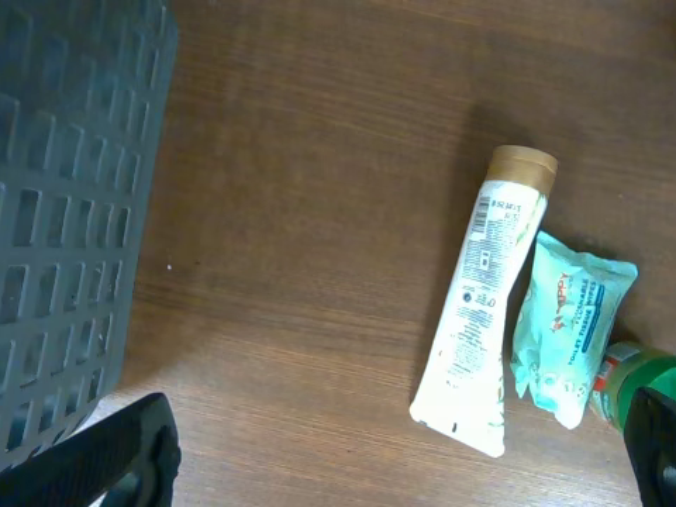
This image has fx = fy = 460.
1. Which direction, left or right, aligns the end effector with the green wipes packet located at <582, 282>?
Right.
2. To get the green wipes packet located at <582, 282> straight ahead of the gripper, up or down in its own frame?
Down.
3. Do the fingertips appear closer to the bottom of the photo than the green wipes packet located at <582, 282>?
Yes.
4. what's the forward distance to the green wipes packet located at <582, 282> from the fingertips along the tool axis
8.2in.
